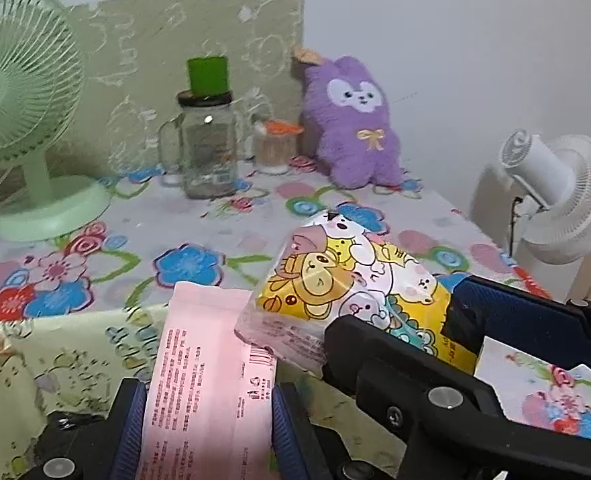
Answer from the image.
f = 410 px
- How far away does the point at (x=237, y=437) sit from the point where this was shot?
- 10.6 cm.
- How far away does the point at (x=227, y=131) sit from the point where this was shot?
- 51.5 cm.
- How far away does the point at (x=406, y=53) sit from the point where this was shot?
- 68.2 cm.
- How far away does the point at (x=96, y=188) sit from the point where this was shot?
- 51.9 cm.
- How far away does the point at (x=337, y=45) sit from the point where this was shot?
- 63.8 cm.
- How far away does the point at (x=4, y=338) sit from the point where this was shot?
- 18.1 cm.
